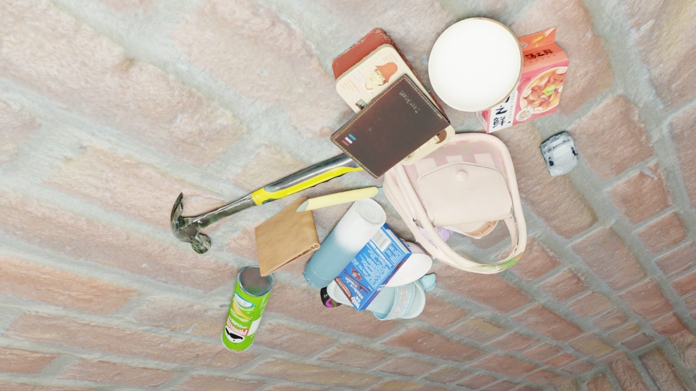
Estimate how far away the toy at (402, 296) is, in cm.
117.2
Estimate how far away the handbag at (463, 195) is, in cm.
74.8
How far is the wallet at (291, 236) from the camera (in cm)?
81.3
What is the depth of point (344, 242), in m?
0.880
